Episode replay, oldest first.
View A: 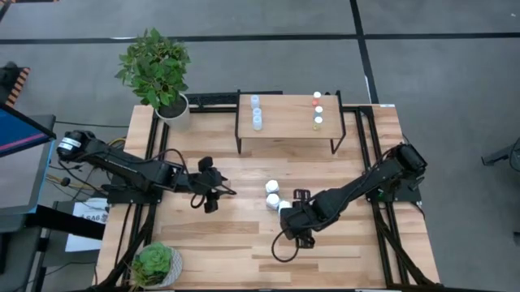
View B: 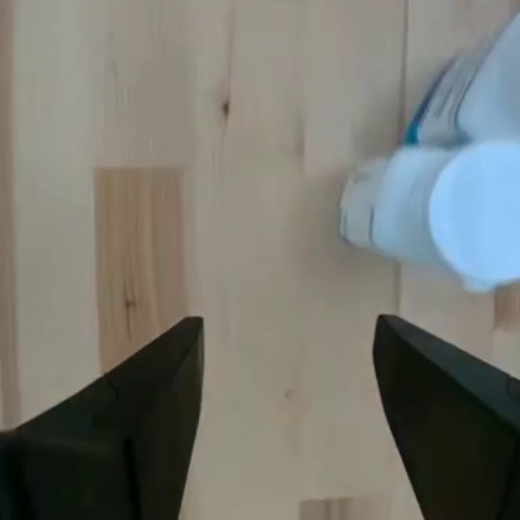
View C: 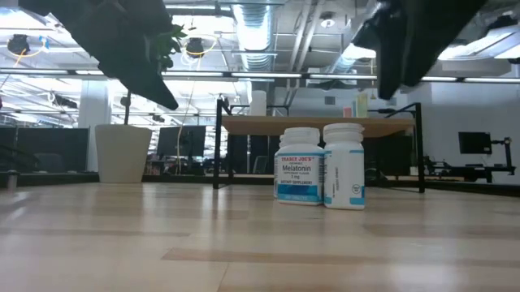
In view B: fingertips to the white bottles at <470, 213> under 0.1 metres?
yes
